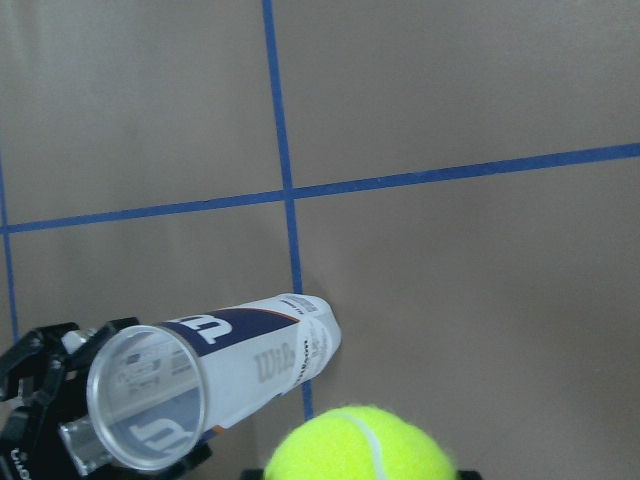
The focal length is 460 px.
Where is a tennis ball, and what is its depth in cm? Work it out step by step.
Location: (350, 442)
Endpoints: (282, 443), (435, 443)
Size in pixels = 435 − 282 = 153 px
Real size ≈ 5.0 cm
Depth = focal length × real size ÷ size in pixels = 460 × 5.0 ÷ 153 = 15.0 cm
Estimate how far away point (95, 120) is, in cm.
52.8
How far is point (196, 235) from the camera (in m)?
0.48
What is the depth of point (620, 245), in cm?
34.5
